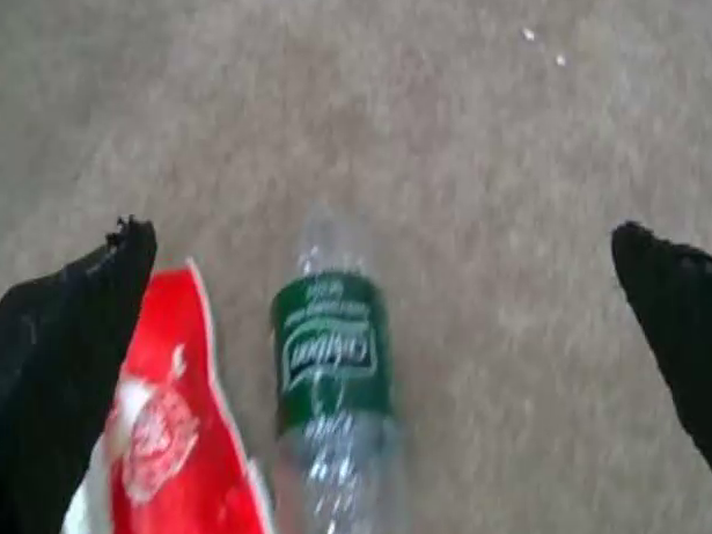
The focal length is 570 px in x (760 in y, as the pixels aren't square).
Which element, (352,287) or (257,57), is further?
(257,57)

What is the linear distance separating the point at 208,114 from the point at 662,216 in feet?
1.008

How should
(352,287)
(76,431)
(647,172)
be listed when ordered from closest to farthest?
(76,431), (352,287), (647,172)

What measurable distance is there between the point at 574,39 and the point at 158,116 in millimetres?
320

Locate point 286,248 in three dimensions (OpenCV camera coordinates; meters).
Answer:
(-0.043, -0.009, 0.346)

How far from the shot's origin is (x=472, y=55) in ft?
1.412

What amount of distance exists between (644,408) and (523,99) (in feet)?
0.605

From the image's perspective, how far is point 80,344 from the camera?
0.092 m

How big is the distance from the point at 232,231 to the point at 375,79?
0.469 feet

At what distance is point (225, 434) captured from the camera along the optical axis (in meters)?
0.274

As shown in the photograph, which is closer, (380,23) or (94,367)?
(94,367)

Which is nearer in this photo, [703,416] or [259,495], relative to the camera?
[703,416]

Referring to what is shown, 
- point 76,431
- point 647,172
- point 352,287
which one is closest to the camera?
point 76,431

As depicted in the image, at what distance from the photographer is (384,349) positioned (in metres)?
0.259

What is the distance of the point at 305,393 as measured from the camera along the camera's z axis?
0.239 metres

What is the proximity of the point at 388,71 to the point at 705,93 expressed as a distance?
0.232m

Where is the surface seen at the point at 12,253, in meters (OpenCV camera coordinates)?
(-0.212, -0.006, 0.339)

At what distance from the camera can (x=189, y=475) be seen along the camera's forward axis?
0.250 metres

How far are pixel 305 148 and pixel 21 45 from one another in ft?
0.796

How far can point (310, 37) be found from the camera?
0.437 m

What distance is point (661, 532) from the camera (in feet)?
0.895

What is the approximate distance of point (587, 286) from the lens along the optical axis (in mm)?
336

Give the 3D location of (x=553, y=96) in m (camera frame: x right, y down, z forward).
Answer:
(0.143, -0.093, 0.410)
